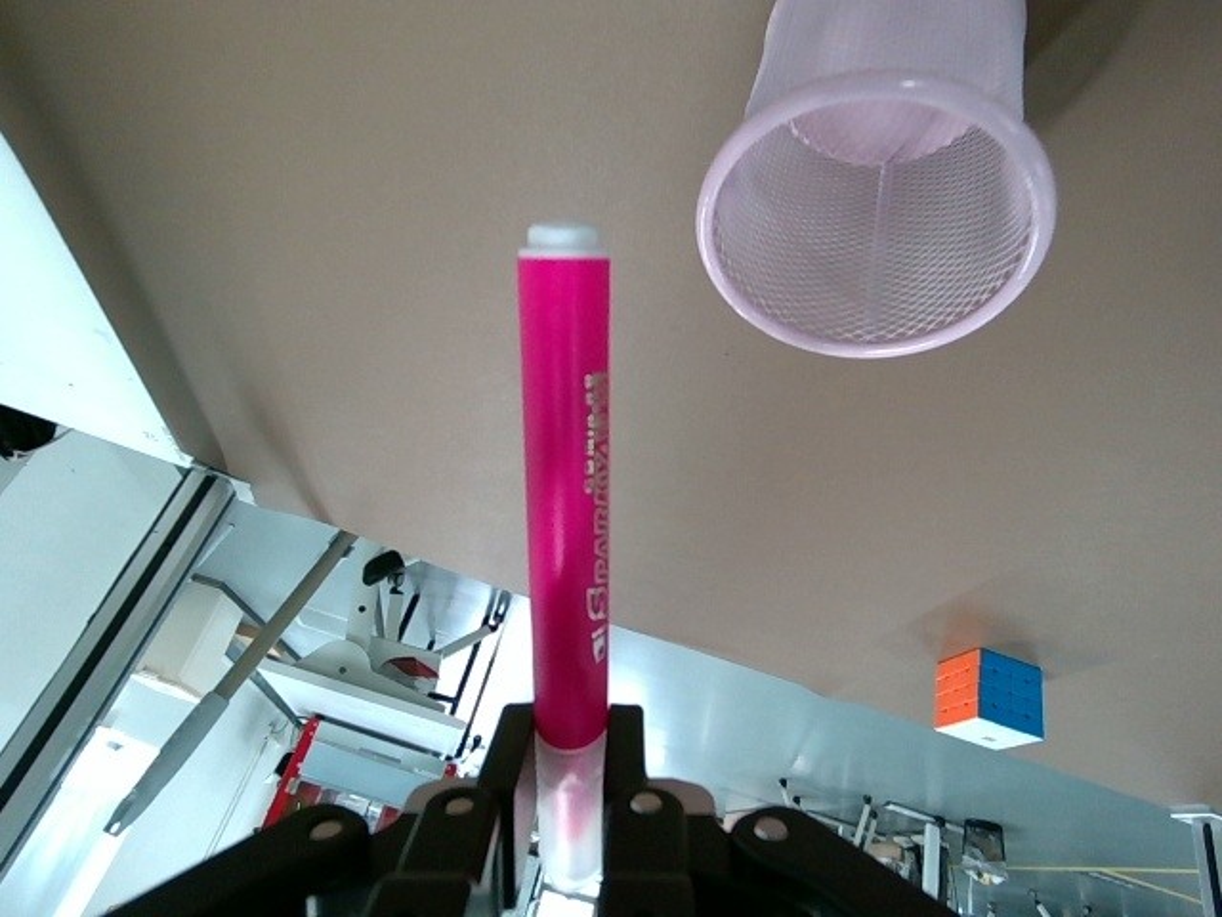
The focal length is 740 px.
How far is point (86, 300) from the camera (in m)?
0.50
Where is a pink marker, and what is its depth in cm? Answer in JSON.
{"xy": [562, 262], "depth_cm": 11.1}
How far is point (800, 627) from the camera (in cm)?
66.0
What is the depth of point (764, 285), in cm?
22.7
